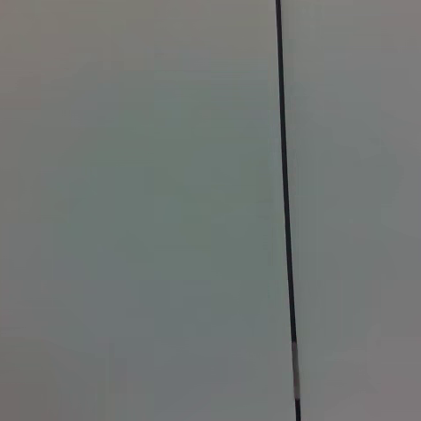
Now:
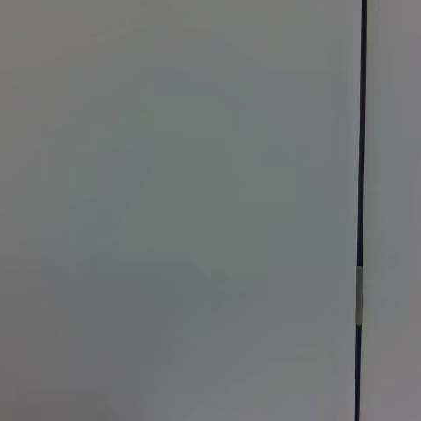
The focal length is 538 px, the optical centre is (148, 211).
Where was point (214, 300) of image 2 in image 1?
[164, 380]
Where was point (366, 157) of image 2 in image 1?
[293, 242]
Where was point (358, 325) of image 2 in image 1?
[297, 400]
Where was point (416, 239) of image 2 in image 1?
[342, 316]
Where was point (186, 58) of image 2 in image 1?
[130, 154]
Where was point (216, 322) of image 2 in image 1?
[166, 402]
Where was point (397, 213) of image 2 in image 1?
[323, 292]
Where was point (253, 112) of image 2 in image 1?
[192, 202]
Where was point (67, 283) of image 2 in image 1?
[21, 369]
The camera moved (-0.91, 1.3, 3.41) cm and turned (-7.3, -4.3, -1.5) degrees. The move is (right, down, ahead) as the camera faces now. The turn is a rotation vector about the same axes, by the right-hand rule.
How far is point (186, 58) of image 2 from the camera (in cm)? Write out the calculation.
Match in image 1: (130, 154)
Lens distortion: small
Corrected for the turn = (130, 154) rotated by (7.3, 4.3, 1.5) degrees = (173, 83)
Parallax in y = 83 - 58 = 25 px
Pixels from centre = 83 - 211 = -128 px
Depth = (focal length × move down - pixels from centre × move ahead) / parallax = (538 × 1.3 - (-128) × 3.41) / 25 = (699.4 - (-436.48)) / 25 = 1135.88 / 25 = 45.4 cm
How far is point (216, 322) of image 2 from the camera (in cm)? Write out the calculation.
Match in image 1: (166, 402)
Lens distortion: small
Corrected for the turn = (166, 402) rotated by (7.3, 4.3, 1.5) degrees = (201, 329)
Parallax in x = 201 - 216 = -15 px
Pixels from centre = 201 - 148 = 53 px
Depth = (focal length × move right - pixels from centre × move ahead) / parallax = (538 × (-0.91) - 53 × 3.41) / (-15) = (-489.58 - 180.73) / (-15) = -670.31 / (-15) = 44.7 cm
